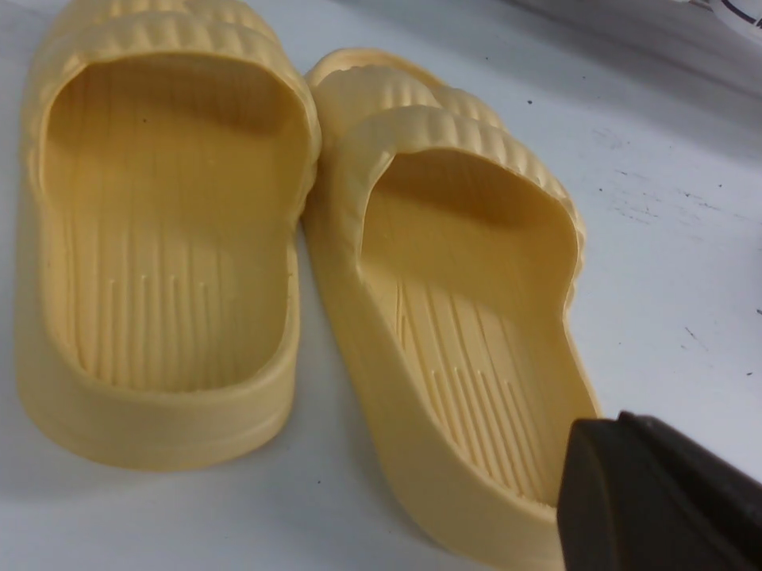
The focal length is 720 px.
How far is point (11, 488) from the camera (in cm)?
18.8
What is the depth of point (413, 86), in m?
0.287
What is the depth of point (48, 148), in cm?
24.4
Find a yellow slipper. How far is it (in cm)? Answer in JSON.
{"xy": [460, 317], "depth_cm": 26.8}
